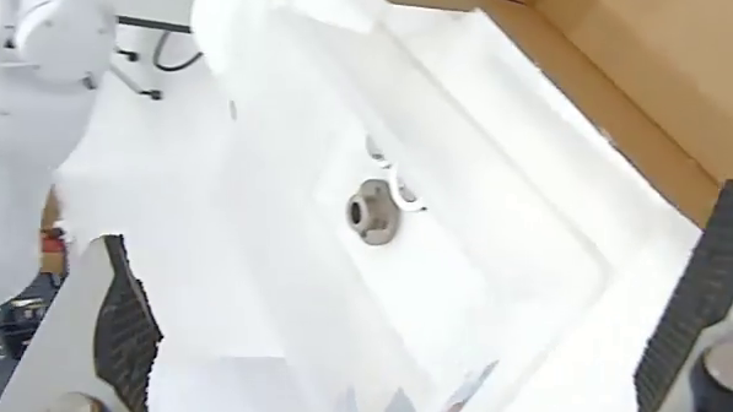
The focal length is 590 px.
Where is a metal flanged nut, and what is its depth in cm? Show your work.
Position in the image: (367, 216)
Edges: (361, 183), (386, 243)
Span in pixels = sqrt((386 - 361)**2 + (243 - 183)**2) = 65 px
True span ~ 5.4 cm
Distance = focal length * true span / span in pixels = 590 * 5.4 / 65 = 49.0 cm
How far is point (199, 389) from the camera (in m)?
0.518
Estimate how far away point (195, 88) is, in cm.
247.0
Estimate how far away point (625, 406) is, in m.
0.336
